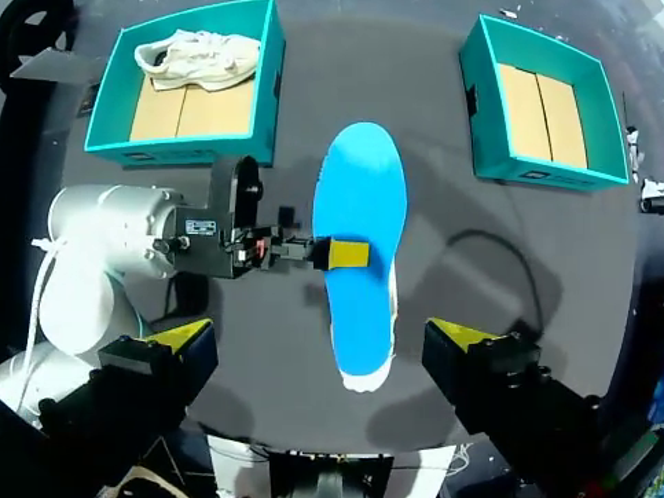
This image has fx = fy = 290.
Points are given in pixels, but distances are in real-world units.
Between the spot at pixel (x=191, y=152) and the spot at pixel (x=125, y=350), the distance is 47 cm.
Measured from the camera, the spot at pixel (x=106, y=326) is 22 cm away.
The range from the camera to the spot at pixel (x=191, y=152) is 45 cm.
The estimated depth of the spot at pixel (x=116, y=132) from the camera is 47 cm.
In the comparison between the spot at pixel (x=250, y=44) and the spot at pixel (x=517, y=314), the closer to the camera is the spot at pixel (x=250, y=44).
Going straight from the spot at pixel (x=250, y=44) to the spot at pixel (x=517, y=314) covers 77 cm.
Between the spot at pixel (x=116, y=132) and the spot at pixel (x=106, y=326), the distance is 49 cm.
